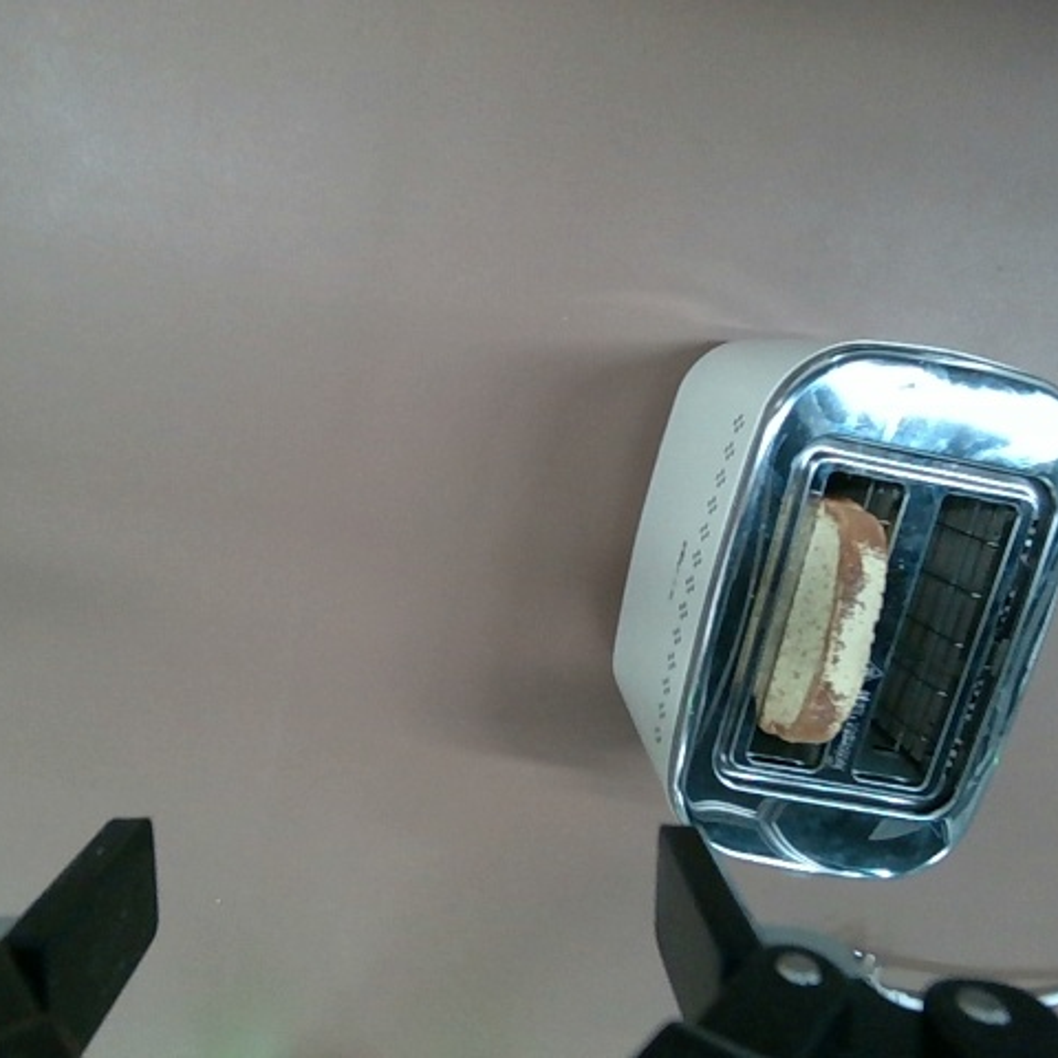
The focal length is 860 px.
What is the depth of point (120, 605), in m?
0.56
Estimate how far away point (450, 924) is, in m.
0.62
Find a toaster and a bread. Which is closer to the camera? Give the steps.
Toaster: pixel (708, 574), depth ≈ 39.0 cm
Bread: pixel (823, 620), depth ≈ 33.9 cm
Depths: 33.9 < 39.0
Answer: bread
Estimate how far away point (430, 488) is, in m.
0.54
